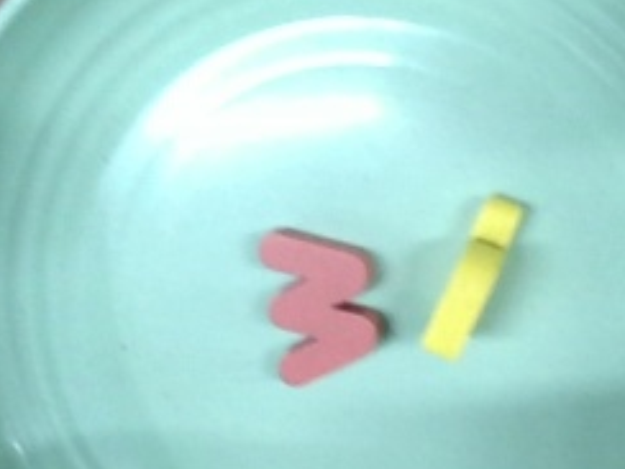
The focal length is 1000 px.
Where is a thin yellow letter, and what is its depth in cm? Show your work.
Location: (475, 280)
Endpoints: (438, 357), (509, 198)
Apparent span = sqrt((509 - 438)^2 + (357 - 198)^2) = 174 px
Real span: about 3.8 cm
Distance from the camera = focal length * real span / apparent span = 1000 * 3.8 / 174 = 21.8 cm
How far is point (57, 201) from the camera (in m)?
0.23
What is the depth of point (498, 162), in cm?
21.8
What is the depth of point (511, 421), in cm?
23.1
